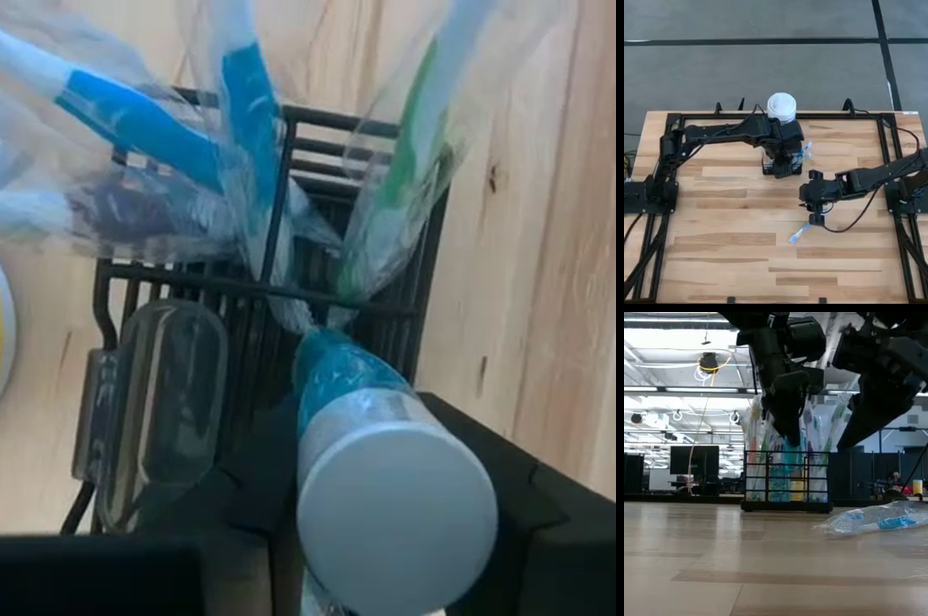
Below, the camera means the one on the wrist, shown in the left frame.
Can you measure the white cap seen at x=389, y=480 to the surface at x=480, y=391?
Options: 4.2 inches | 6.5 inches

6.5 inches

At what distance from the camera does the white cap seen at x=389, y=480 appear?
Options: 2.5 inches | 3.6 inches

2.5 inches

Depth estimate for the surface at x=480, y=391, please.
Options: 8.6 inches | 5.2 inches

8.6 inches

Can you tell how far the surface at x=493, y=480 is from the camera?
Options: 2.8 inches | 1.2 inches | 0.7 inches | 1.8 inches

2.8 inches

Which sits closer to the camera, the surface at x=137, y=30 or the surface at x=517, y=524, in this frame?
Options: the surface at x=517, y=524 | the surface at x=137, y=30

the surface at x=517, y=524

